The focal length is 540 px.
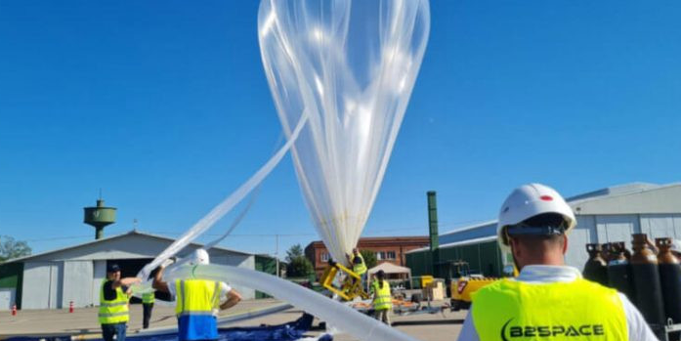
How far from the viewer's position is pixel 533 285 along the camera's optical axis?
1.64m

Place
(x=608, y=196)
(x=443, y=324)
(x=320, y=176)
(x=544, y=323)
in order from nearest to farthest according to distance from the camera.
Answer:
(x=544, y=323), (x=320, y=176), (x=443, y=324), (x=608, y=196)

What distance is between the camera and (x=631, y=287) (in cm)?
539

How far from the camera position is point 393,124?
27.8ft

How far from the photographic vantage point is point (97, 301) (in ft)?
118

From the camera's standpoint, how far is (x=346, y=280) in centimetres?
1018

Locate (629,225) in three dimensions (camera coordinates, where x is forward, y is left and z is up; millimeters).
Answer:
(32635, -17520, -3308)

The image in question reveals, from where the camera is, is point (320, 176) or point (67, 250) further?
point (67, 250)

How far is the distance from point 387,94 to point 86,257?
33388 mm

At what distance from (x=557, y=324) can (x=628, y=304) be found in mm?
264

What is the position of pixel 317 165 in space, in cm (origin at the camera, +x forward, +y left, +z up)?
(810, 36, 8)

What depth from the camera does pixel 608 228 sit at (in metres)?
32.3

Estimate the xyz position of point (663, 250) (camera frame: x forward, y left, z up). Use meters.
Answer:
(5.56, -3.34, -0.83)

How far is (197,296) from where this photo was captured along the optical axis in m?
5.91

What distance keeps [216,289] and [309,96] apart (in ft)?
10.8

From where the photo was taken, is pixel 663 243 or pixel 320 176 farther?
pixel 320 176

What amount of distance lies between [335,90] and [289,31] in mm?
1127

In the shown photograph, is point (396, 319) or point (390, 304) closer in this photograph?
point (390, 304)

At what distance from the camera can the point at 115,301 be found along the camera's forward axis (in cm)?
848

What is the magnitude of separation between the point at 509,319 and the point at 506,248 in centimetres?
40

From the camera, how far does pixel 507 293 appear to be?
5.33 ft

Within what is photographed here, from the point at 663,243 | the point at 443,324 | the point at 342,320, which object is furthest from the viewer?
the point at 443,324

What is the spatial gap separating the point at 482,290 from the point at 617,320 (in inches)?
15.6
